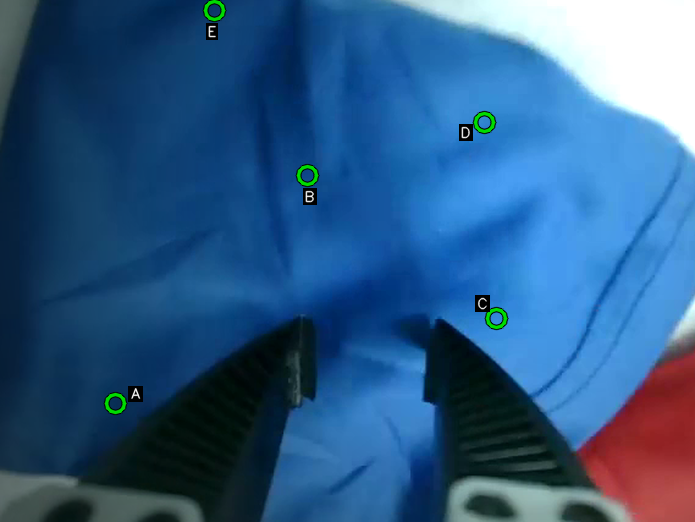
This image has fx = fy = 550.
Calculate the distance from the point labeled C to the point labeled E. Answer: 0.106 m
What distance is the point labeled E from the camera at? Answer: 0.132 m
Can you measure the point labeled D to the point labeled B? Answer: 0.046 m
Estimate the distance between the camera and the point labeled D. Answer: 0.137 m
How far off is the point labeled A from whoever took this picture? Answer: 0.150 m
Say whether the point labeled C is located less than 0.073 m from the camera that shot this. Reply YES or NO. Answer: NO
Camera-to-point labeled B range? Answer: 0.142 m
